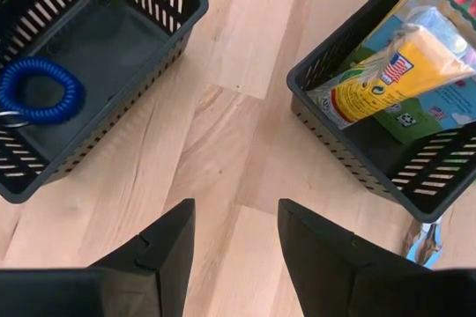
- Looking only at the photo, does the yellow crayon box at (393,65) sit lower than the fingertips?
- No
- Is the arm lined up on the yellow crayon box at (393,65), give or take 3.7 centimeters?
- No
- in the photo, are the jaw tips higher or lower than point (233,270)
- Higher
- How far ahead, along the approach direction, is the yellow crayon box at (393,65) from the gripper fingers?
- 3.9 centimeters
